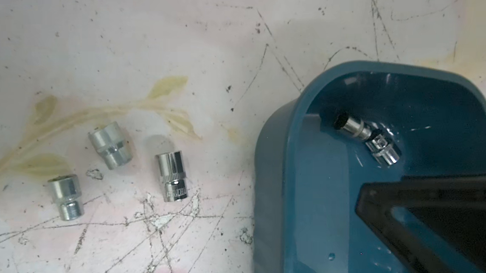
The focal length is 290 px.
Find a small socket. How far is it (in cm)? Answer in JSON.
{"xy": [63, 186], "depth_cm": 16.0}
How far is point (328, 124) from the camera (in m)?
0.23
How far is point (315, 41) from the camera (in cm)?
22.3
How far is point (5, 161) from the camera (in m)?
0.16
